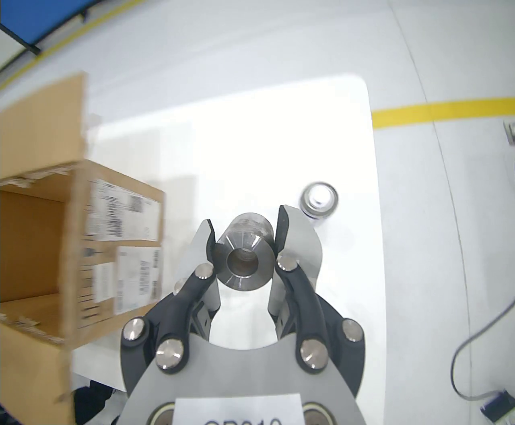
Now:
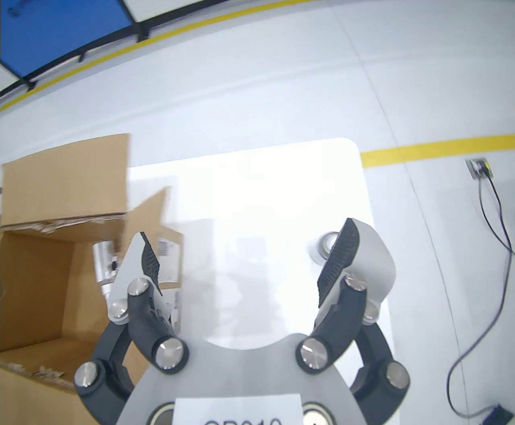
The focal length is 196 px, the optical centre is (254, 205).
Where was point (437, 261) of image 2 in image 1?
[457, 234]
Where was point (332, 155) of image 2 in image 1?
[335, 99]
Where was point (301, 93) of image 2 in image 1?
[318, 42]
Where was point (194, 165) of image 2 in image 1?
[177, 116]
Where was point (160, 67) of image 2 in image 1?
[163, 20]
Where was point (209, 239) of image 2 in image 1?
[191, 198]
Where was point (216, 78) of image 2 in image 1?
[222, 28]
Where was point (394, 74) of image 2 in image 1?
[428, 19]
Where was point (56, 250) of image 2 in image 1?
[46, 208]
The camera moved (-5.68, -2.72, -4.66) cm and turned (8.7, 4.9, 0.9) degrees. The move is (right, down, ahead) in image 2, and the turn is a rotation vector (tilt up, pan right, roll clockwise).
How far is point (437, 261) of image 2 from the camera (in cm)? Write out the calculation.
Match in image 1: (457, 234)
Lens distortion: too large to triangulate
Depth by eye ≈ 80.1 cm
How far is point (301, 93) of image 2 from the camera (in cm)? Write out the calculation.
Match in image 1: (318, 42)
Lens distortion: too large to triangulate
Depth by eye ≈ 124.2 cm
